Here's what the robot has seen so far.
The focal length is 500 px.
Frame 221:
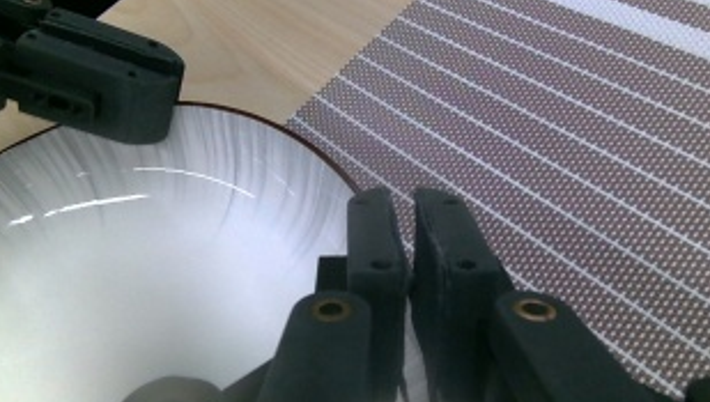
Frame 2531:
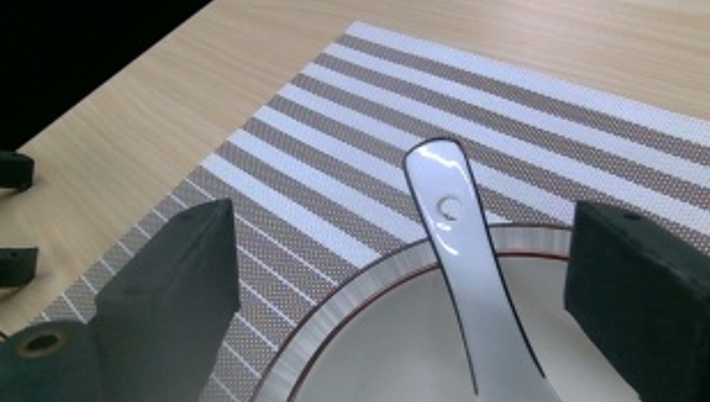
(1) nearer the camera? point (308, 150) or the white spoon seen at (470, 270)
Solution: the white spoon seen at (470, 270)
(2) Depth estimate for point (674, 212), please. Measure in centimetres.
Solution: 20.7 cm
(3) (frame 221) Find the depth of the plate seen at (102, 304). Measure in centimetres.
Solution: 17.9 cm
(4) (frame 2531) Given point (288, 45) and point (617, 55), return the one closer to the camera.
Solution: point (617, 55)
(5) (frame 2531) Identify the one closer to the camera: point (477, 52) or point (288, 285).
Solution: point (288, 285)
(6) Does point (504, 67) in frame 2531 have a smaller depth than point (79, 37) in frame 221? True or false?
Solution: false
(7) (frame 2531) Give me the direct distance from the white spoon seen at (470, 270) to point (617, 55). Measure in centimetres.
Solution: 21.3 cm
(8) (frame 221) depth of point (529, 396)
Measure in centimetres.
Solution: 5.9 cm
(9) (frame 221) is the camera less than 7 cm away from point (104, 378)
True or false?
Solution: false
